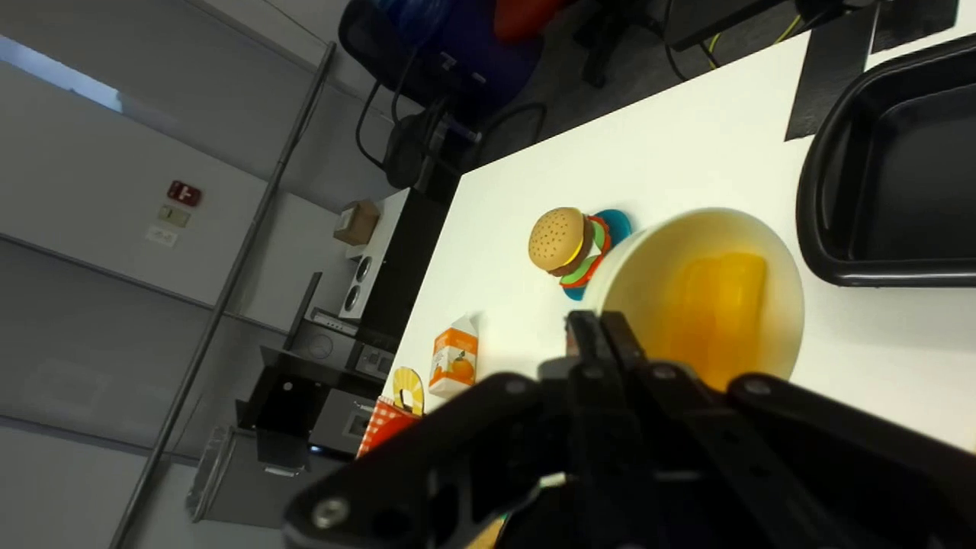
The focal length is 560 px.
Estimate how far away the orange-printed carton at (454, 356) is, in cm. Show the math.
Actual size ~ 5.1 cm
Edge pixels: (433, 354), (476, 360)
Size in pixels = sqrt((476 - 433)**2 + (360 - 354)**2) = 43 px
Distance from the camera = focal length * actual size / size in pixels = 560 * 5.1 / 43 = 66.4 cm
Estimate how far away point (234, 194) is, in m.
2.561
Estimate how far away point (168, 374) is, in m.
2.466
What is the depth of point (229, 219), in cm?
254.5
